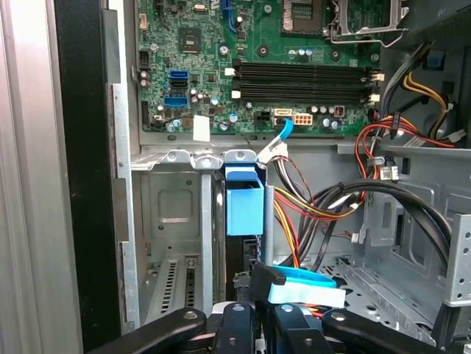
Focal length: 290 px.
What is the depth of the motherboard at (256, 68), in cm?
29.6
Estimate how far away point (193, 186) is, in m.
0.32
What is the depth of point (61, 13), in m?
0.12
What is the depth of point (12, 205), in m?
0.30
